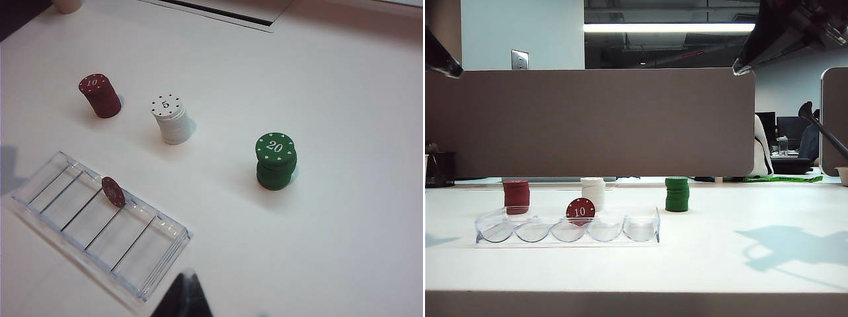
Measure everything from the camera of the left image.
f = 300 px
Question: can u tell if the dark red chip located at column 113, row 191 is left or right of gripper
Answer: Left.

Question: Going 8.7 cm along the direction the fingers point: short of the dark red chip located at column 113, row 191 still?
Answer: Yes.

